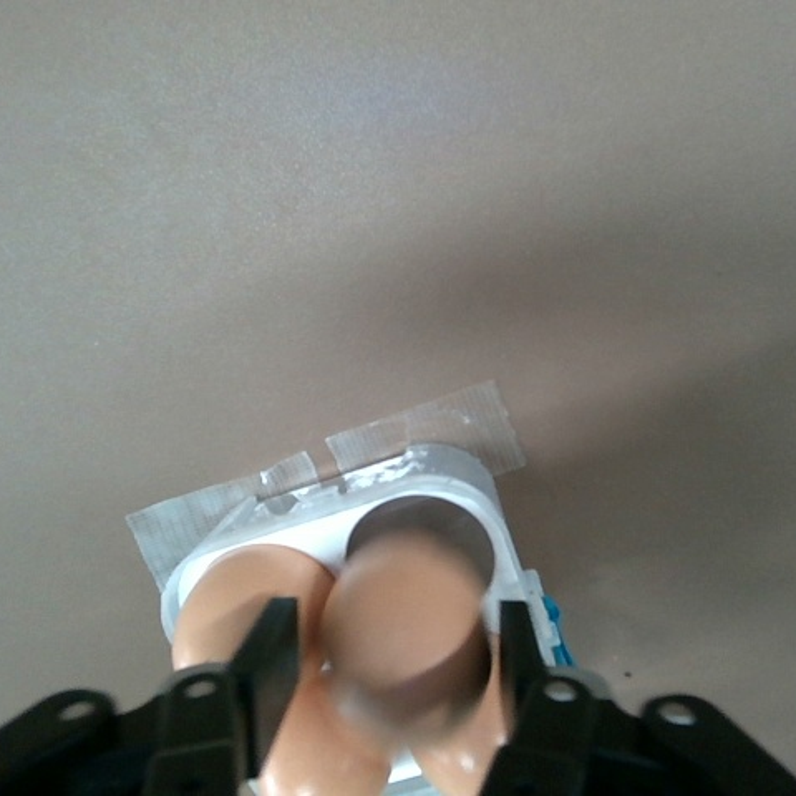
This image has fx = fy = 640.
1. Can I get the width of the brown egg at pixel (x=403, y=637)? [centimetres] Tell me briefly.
Approximately 4 cm.
